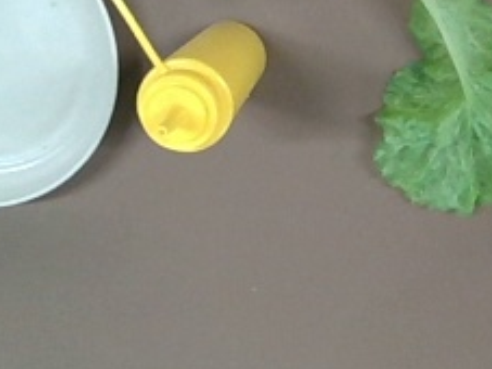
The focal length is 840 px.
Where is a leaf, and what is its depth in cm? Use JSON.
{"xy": [467, 111], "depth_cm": 53.3}
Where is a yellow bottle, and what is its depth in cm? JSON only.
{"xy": [191, 92], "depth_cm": 40.1}
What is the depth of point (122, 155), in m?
0.56
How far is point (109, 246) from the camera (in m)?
0.58
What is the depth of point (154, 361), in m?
0.60
